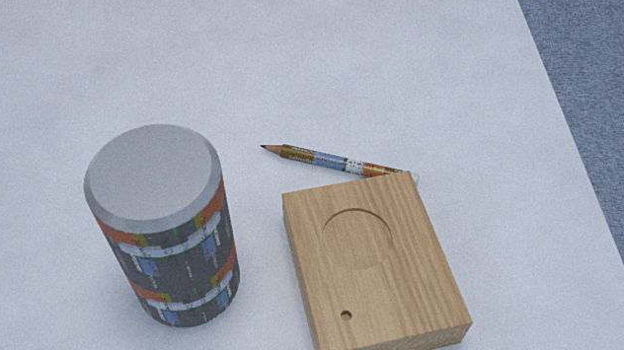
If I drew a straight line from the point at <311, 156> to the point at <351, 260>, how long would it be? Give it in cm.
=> 10.2
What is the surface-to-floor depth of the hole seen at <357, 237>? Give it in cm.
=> 0.3
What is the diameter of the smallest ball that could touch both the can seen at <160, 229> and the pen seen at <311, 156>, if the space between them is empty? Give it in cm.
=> 8.3
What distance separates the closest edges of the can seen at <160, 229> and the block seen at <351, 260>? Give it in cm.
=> 3.6
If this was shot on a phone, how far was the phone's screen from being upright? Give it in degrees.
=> 53
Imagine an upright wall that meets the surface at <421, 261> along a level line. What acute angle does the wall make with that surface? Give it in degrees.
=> 90
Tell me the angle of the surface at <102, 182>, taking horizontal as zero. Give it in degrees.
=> 0
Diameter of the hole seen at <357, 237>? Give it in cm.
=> 4.4
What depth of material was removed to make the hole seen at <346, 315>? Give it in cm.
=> 0.6
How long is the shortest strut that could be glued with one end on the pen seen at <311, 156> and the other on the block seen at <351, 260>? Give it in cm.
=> 0.8
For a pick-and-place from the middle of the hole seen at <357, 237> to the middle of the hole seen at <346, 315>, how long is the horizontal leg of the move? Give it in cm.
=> 5.2
